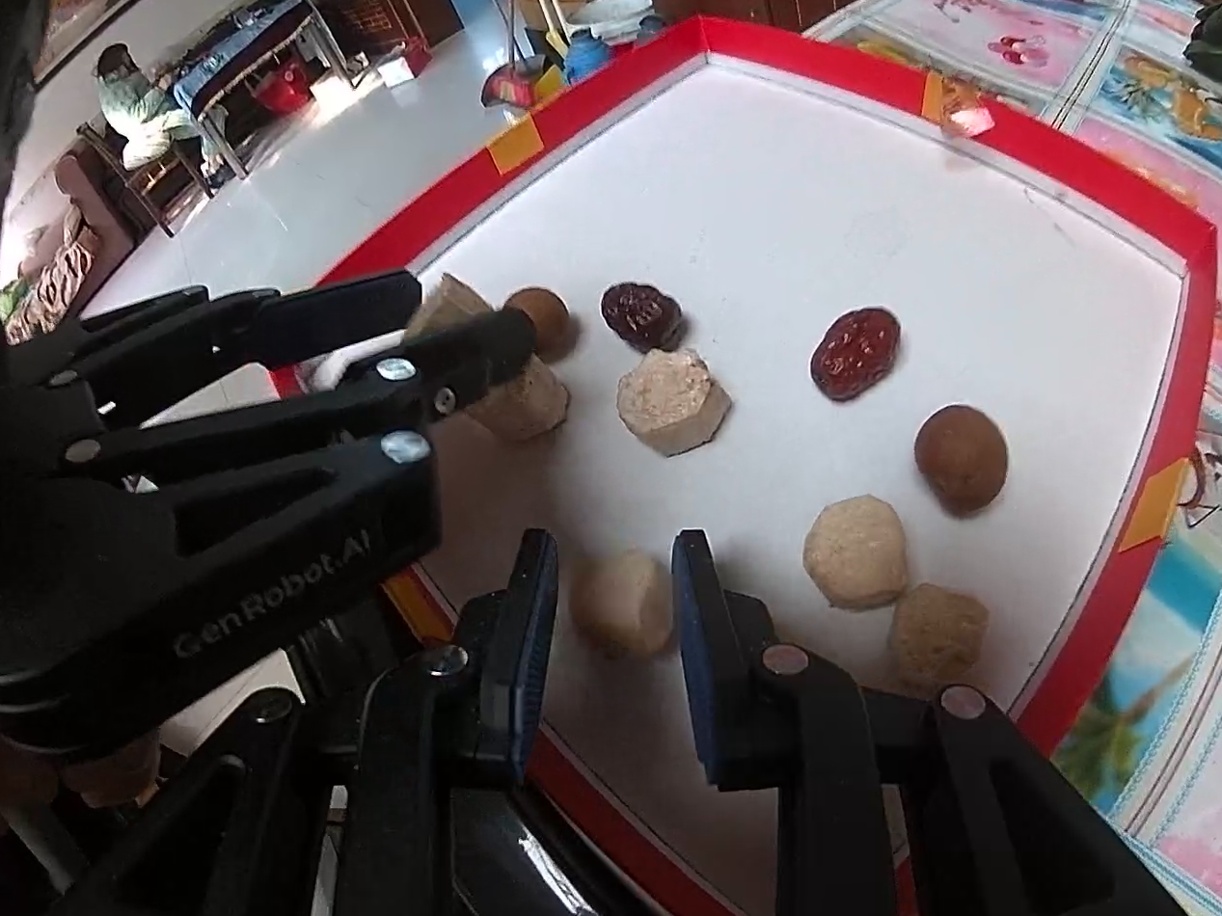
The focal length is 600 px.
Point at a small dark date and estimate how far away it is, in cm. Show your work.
Position in the image: (644, 317)
Edges: (603, 297), (678, 334)
Apparent span = √((678 - 603)² + (334 - 297)²) = 84 px
Actual span ≈ 2.6 cm
Depth = focal length · actual span / apparent span = 600 · 2.6 / 84 = 18.6 cm
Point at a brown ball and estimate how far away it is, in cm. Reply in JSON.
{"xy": [960, 447], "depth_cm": 12.0}
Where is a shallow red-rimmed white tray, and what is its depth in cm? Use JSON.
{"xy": [762, 174], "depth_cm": 21.7}
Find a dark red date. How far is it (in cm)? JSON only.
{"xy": [858, 352], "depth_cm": 14.7}
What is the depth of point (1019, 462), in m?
0.132
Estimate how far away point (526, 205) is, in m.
0.242
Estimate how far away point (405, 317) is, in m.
0.165
